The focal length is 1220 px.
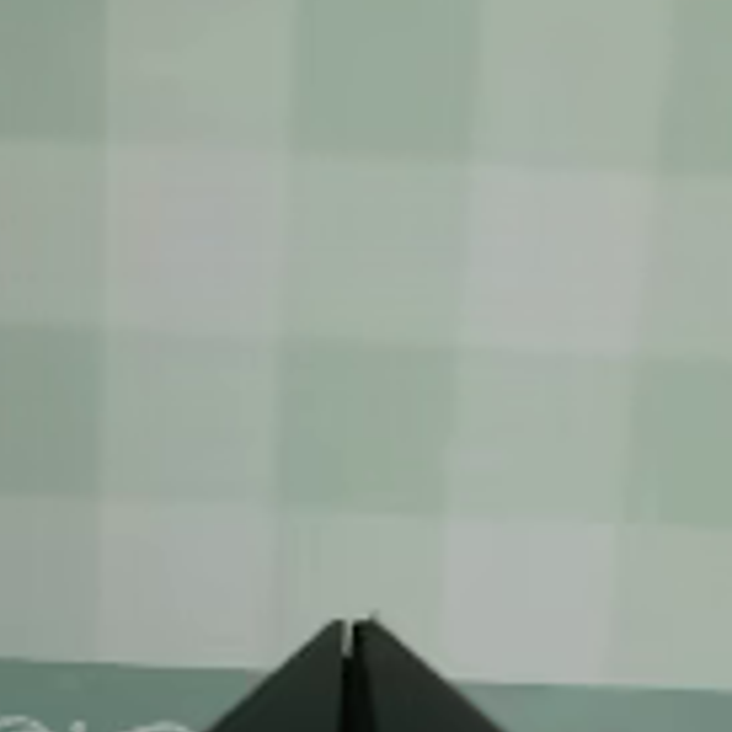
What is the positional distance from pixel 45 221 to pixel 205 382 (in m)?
0.052

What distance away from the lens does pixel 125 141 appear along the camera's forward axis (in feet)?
0.913

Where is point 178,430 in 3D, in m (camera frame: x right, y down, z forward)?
(-0.044, 0.015, 0.286)

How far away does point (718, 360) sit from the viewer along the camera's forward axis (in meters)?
0.290

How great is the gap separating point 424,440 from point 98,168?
9.8cm

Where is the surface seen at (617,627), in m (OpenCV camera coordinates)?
(0.061, 0.064, 0.297)

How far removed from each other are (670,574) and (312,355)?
10.1 centimetres

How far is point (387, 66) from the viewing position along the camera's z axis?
0.912 feet

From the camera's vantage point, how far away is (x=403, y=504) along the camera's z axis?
0.291m

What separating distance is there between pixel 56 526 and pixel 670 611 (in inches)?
5.88

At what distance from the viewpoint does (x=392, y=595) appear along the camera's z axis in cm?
29.4

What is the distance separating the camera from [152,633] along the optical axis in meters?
0.293

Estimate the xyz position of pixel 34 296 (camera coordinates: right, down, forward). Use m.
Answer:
(-0.076, -0.016, 0.281)

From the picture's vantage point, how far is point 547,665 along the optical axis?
0.297 metres

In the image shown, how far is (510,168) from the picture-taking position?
0.282 m

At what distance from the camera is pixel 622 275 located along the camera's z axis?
11.29 inches

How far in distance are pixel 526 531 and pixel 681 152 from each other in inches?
3.74

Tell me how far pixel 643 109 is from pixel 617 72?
0.010 m
